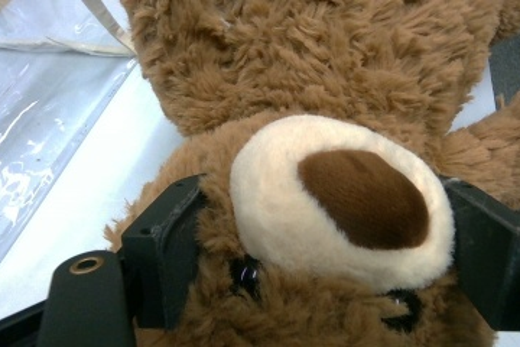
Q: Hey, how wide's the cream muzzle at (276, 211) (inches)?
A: 1.7 in
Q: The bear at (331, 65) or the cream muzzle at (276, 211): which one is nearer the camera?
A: the cream muzzle
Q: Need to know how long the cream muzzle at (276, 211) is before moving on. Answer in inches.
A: 2.5 in
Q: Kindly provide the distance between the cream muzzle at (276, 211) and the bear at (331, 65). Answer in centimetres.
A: 7.4 cm
